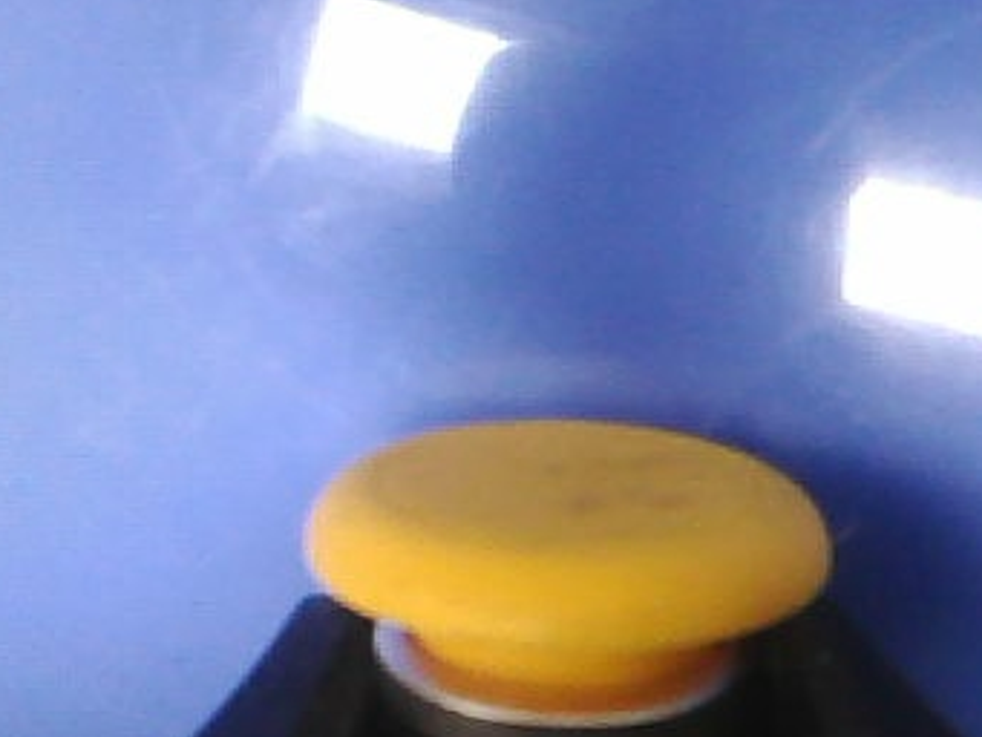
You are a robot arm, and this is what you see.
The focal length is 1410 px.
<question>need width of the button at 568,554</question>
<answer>About 3.9 centimeters.</answer>
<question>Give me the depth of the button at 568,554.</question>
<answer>About 9.8 centimeters.</answer>
